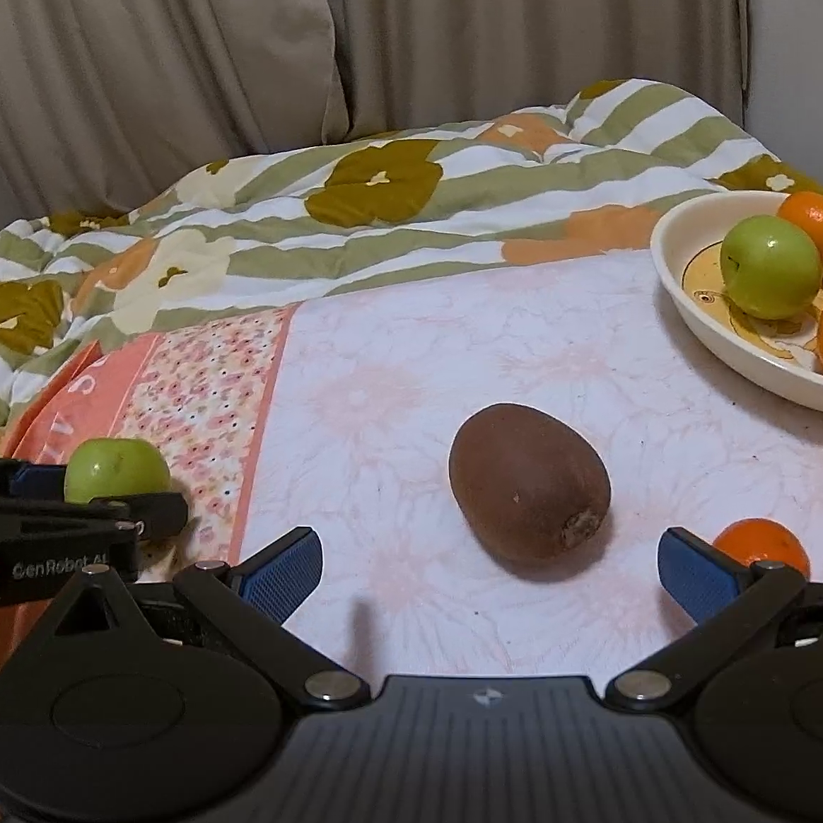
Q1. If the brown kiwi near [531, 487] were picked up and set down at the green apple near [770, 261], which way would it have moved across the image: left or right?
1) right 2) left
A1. 1)

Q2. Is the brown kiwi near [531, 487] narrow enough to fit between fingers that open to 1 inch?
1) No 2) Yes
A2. 1)

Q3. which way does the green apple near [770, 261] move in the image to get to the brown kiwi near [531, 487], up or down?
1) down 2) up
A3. 1)

